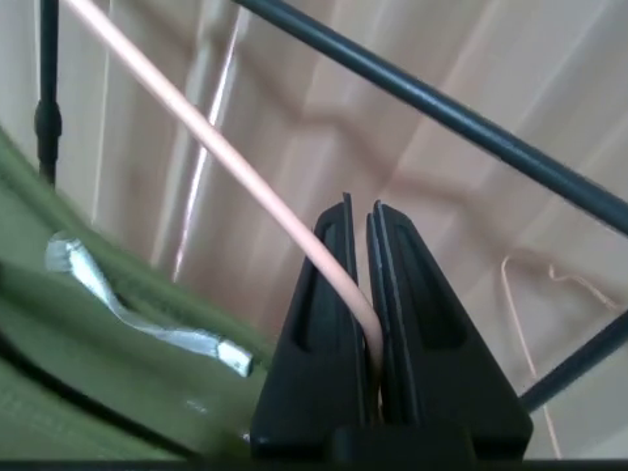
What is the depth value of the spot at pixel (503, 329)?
61.1 cm
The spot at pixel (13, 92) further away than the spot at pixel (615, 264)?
yes
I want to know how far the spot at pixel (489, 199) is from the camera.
51.6 cm
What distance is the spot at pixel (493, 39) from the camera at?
42.0 cm
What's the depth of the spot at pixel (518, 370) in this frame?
64.5 cm
